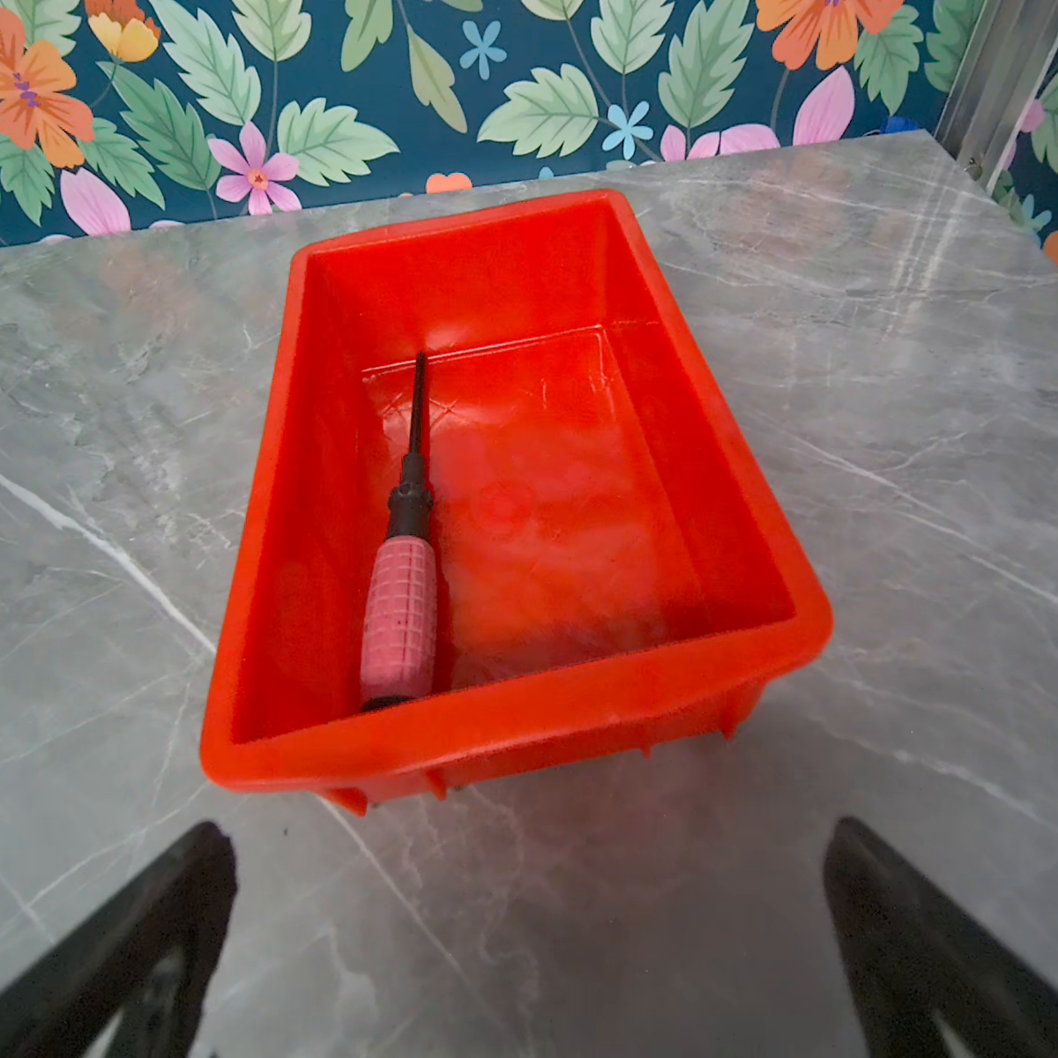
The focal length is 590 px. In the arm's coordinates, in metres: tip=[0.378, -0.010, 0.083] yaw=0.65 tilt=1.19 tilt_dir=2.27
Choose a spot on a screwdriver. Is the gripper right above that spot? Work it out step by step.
Screwdriver: at (399, 609)
Going straight down, the gripper lands at: (528, 936)
Offset right in the image ≈ -0.033 m
Offset up in the image ≈ 0.072 m
Image right, in the arm's axes = (cos(yaw), sin(yaw)) = (cos(0.65), sin(0.65)) = (0.796, 0.605)
Image up, in the arm's axes = (-sin(yaw), cos(yaw)) = (-0.605, 0.796)
Move = offset right * image right + offset up * image up = -0.033 * (0.796, 0.605) + 0.072 * (-0.605, 0.796) = (-0.070, 0.037) m
Target = tip + move = (0.378, -0.010) + (-0.070, 0.037) = (0.308, 0.027) m
Distance to move = sqrt((-0.070)^2 + 0.037^2) = 0.079 m
Lined up (within 0.02 m)? 0.079 >= 0.02, so no
